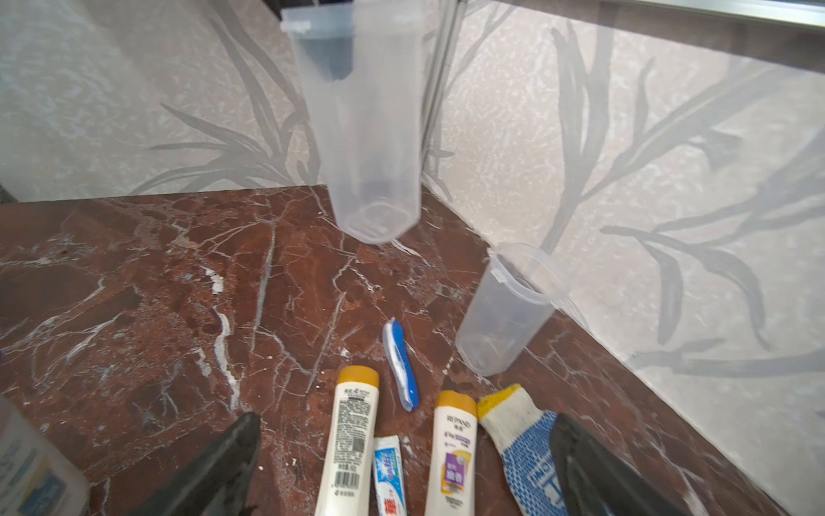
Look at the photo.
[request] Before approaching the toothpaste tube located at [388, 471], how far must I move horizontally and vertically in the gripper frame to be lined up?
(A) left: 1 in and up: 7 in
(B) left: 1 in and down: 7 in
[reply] (B)
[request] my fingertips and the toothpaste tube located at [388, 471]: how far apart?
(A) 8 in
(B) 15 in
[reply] (A)
